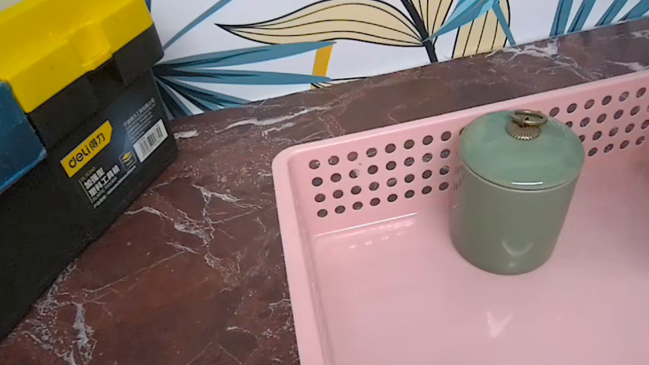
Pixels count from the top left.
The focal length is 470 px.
Swinging the camera to the right, is the yellow-green canister lost from view earlier or later than the middle of the current shot? -> Later
Say the yellow-green canister is blown rightward. Does it drift toward the middle or the edge of the image? -> The edge
